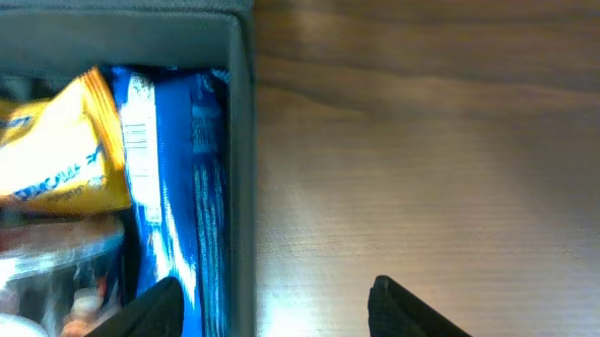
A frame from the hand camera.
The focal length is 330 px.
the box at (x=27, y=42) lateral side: left
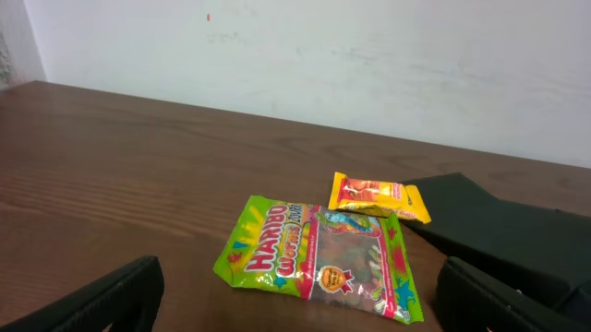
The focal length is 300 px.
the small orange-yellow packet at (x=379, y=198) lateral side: right
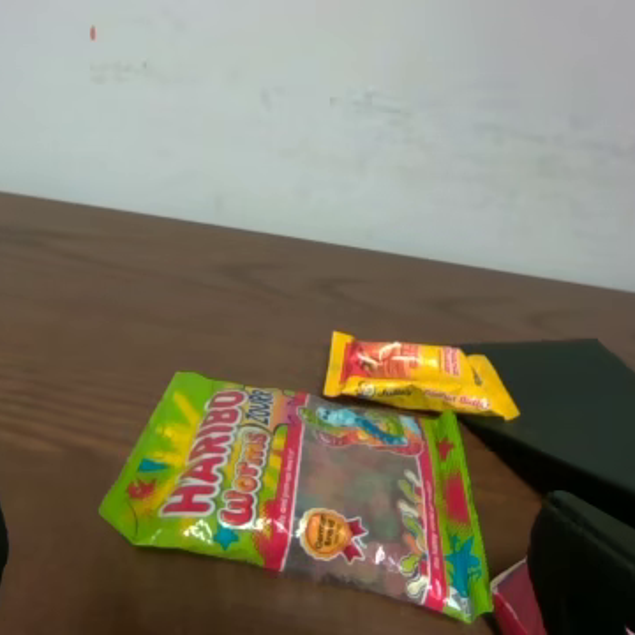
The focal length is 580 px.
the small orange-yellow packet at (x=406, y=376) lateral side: right
